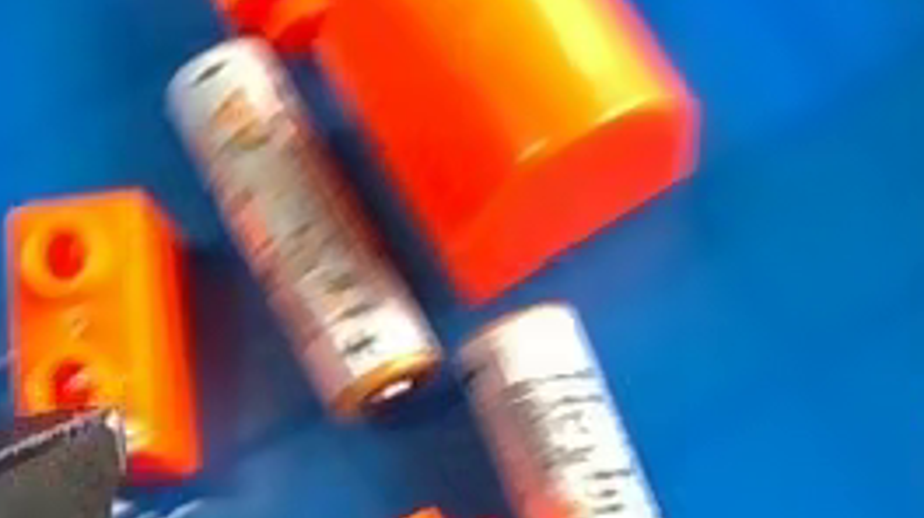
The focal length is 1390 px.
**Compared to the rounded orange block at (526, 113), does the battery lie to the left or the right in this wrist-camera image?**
left

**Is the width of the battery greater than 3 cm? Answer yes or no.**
No

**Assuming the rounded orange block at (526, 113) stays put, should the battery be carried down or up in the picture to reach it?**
up

